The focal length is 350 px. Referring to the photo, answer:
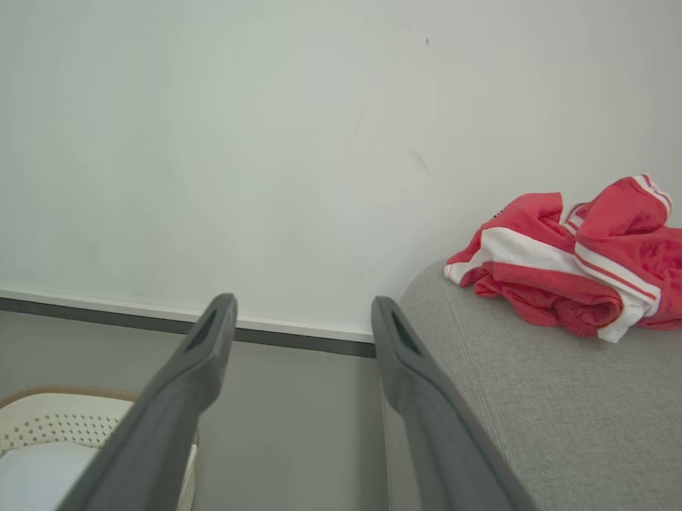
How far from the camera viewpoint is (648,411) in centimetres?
25.6

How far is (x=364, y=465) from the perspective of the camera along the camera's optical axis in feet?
1.813

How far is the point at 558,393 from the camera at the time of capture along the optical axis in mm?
277

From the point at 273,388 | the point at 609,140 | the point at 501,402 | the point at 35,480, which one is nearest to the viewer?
the point at 501,402

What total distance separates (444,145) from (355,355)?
45.8 cm

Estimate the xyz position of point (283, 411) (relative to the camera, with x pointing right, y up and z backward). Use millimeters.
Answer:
(-108, -291, -621)

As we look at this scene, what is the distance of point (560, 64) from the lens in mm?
519

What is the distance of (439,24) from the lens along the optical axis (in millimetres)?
504

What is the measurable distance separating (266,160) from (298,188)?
0.072 m

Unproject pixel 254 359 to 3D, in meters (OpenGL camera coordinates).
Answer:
(-0.188, -0.225, -0.729)

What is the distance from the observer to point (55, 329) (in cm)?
73.4

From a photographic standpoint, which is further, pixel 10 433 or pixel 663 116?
pixel 663 116

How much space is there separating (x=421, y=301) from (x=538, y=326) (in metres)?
0.142

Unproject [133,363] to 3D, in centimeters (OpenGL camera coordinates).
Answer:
(-43.5, -22.5, -67.7)

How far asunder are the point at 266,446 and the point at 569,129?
0.691m

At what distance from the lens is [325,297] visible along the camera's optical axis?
71.4cm

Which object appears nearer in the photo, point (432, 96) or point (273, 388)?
point (432, 96)

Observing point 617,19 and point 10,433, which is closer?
point 10,433

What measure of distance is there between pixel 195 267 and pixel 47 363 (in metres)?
0.372

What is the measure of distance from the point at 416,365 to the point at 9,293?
1.036 meters

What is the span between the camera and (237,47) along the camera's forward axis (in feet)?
1.715

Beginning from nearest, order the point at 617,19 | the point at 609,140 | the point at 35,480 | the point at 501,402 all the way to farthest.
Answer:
the point at 501,402, the point at 35,480, the point at 617,19, the point at 609,140

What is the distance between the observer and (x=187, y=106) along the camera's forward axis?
1.841ft
